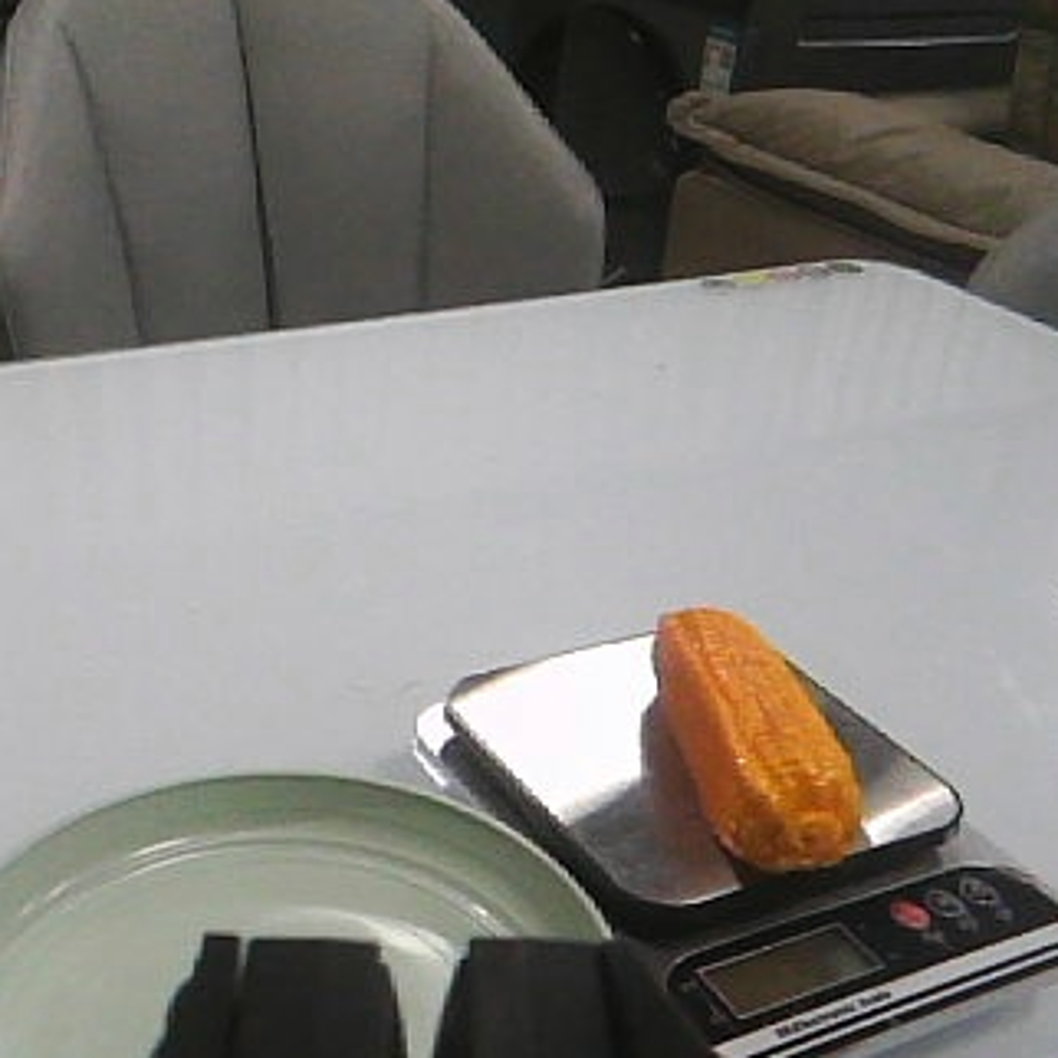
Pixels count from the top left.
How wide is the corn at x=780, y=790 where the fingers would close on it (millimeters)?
46
